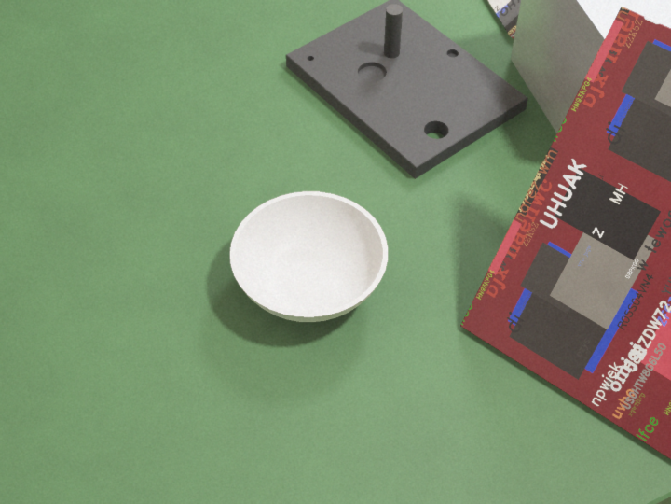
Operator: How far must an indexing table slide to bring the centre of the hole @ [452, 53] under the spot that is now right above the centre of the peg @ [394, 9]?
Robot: 5 cm
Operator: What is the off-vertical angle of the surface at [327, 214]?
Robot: 29 deg
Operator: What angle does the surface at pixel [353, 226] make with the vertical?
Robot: 30 deg
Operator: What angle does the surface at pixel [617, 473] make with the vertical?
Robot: 90 deg
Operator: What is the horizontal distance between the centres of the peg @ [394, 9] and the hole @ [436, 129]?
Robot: 9 cm
